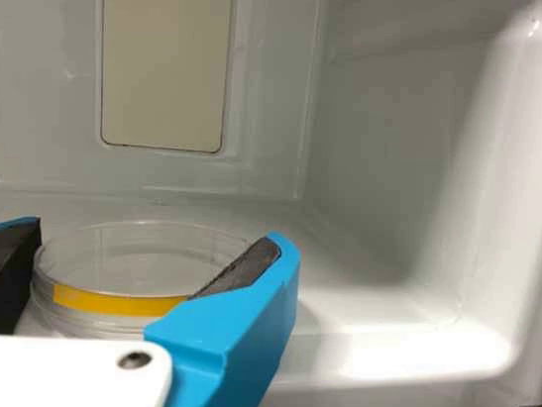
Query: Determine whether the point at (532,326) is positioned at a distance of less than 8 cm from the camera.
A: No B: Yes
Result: A
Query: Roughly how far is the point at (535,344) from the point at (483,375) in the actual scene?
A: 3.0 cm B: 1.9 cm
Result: B
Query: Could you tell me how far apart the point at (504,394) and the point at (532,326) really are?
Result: 2.3 cm
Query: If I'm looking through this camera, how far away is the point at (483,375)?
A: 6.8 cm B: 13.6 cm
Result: B
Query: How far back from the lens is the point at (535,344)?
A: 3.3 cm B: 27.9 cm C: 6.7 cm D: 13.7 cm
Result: D
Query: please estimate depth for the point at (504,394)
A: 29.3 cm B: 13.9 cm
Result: B
